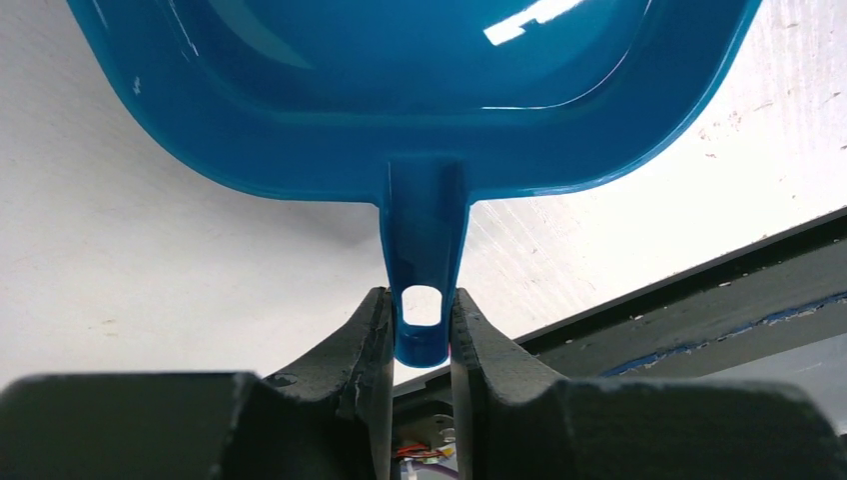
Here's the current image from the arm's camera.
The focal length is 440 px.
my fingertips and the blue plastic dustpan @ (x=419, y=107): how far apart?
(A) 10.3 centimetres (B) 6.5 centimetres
B
